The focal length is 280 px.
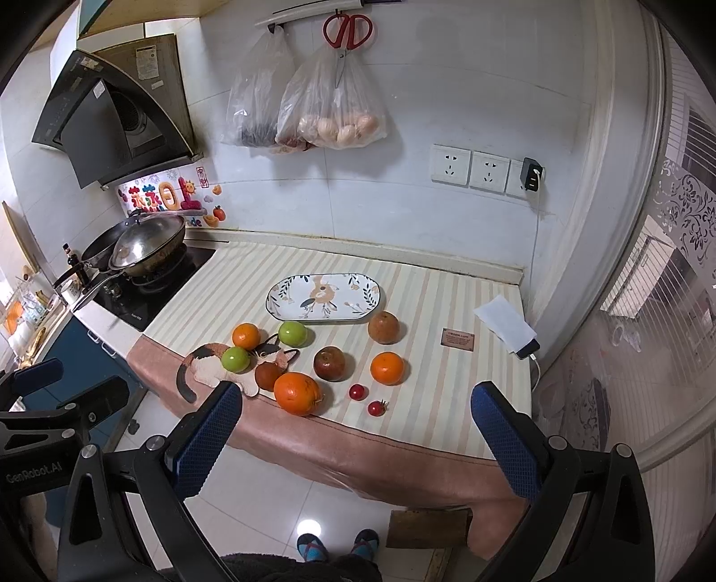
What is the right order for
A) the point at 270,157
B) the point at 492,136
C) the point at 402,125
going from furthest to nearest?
the point at 270,157 → the point at 402,125 → the point at 492,136

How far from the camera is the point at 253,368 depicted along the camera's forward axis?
55.0 cm

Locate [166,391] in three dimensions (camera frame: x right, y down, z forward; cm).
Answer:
(-45.2, 20.8, 52.4)

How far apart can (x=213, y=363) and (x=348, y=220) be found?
0.51 metres

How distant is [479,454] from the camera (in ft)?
1.28

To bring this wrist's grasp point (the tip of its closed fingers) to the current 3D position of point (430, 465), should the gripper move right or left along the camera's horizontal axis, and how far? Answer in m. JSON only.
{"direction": "right", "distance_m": 0.124}

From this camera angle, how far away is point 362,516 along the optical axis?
2.938 feet

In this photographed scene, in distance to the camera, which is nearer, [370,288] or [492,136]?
[492,136]

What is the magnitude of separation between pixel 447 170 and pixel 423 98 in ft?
0.58

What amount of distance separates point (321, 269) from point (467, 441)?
57.3 centimetres

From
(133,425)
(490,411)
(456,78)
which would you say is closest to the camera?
(490,411)

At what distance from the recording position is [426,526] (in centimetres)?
69.4

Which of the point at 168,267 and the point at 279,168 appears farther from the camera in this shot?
the point at 168,267

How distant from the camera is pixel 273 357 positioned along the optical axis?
568mm

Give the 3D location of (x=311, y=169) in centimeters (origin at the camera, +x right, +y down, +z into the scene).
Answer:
(-11.6, -35.4, 65.9)

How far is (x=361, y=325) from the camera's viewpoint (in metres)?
0.62

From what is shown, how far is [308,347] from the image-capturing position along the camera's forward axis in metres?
0.58

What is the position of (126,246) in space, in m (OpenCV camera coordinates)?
(-0.726, -0.184, 0.641)

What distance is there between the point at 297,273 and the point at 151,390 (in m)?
0.57

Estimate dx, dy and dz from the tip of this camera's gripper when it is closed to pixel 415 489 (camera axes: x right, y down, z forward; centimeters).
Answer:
(9.8, 26.8, 24.2)

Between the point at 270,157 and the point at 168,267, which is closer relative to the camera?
the point at 270,157

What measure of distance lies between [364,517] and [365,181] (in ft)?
3.98

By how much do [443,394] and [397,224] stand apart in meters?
0.44

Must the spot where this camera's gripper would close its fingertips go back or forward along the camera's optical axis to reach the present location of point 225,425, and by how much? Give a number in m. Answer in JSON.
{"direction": "back", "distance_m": 0.034}

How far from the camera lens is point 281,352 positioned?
0.58 meters

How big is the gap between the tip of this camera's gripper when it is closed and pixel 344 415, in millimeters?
377

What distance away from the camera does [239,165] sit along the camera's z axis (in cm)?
70.4
